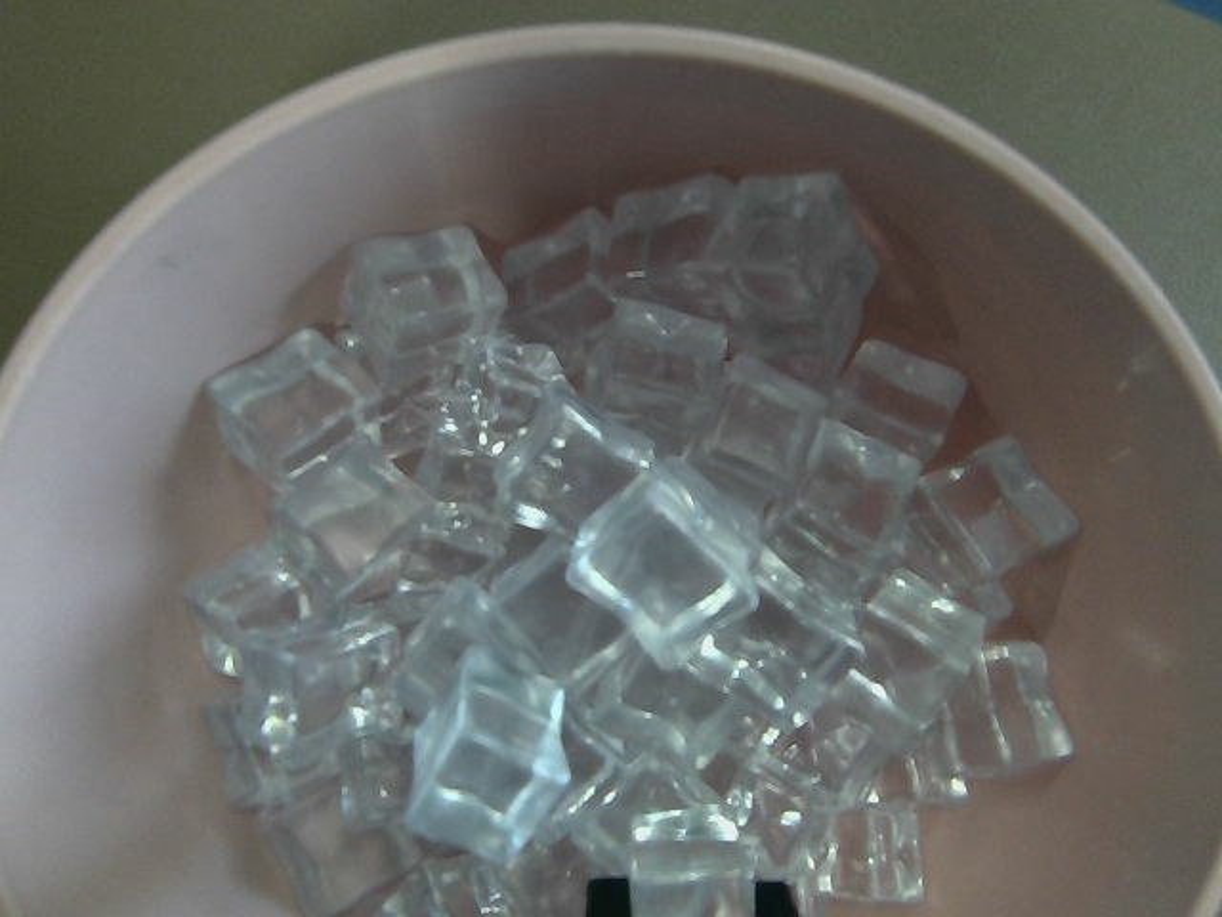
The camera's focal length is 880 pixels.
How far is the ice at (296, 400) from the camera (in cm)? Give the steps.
Actual span ≈ 2.9 cm
Endpoints: (226, 444), (357, 363)
Span in the image = √((357 - 226)² + (444 - 363)²) = 154 px
Depth = focal length × actual span / span in the image = 880 × 2.9 / 154 = 16.6 cm
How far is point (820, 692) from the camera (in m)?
0.169
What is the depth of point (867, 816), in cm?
18.4
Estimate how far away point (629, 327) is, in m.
0.169
